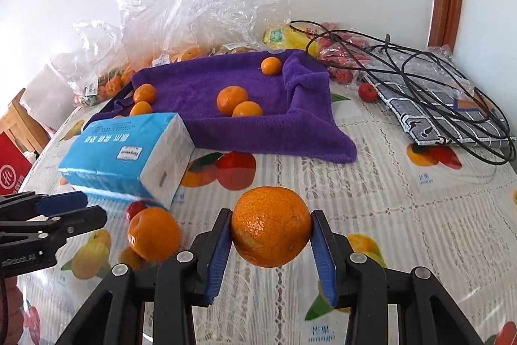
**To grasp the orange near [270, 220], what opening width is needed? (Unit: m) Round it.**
I'd say 0.04 meters.

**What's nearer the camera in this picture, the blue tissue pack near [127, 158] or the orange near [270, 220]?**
It looks like the orange is nearer.

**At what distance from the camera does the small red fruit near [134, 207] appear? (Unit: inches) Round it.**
About 7 inches from the camera.

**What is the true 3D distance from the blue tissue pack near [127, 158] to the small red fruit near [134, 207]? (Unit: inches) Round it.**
It's about 2 inches.

